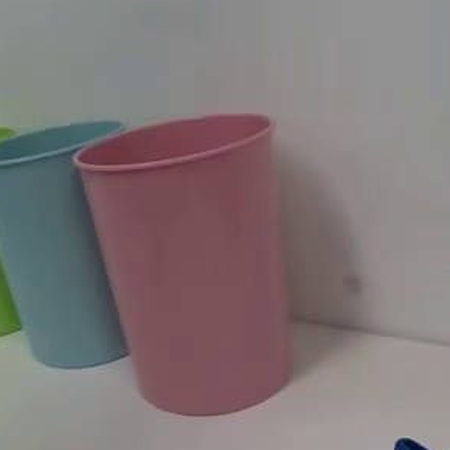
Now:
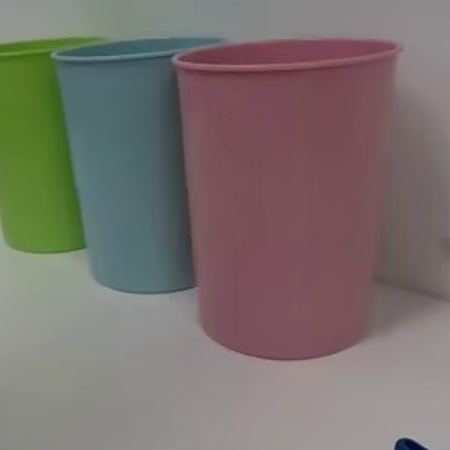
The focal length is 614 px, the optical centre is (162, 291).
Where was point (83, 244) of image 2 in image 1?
[19, 326]
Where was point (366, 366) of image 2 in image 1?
[294, 409]
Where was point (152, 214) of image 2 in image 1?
[79, 294]
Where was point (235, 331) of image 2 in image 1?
[170, 395]
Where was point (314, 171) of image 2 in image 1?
[214, 245]
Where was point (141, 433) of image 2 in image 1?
out of view
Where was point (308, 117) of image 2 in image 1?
[200, 200]
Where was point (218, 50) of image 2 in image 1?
[115, 139]
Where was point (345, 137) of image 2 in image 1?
[236, 212]
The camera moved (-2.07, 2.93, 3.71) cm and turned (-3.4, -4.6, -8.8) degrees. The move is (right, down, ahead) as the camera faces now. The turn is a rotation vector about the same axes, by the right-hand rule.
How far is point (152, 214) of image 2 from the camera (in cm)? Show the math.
Match in image 1: (79, 294)
Lens distortion: small
With the camera's turn undone = (79, 294) rotated by (3.4, 4.6, 8.8) degrees = (132, 249)
Shift in y = 249 - 214 = 35 px
Pixels from centre = 249 - 291 = -42 px
Depth = (focal length × move down - pixels from centre × move ahead) / shift = (614 × 2.93 - (-42) × 3.71) / 35 = (1799.02 - (-155.82)) / 35 = 1954.84 / 35 = 55.9 cm
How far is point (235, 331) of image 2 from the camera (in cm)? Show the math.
Match in image 1: (170, 395)
Lens distortion: small
With the camera's turn undone = (170, 395) rotated by (3.4, 4.6, 8.8) degrees = (206, 362)
Shift in y = 362 - 331 = 31 px
Pixels from centre = 362 - 291 = 71 px
Depth = (focal length × move down - pixels from centre × move ahead) / shift = (614 × 2.93 - 71 × 3.71) / 31 = (1799.02 - 263.41) / 31 = 1535.61 / 31 = 49.5 cm
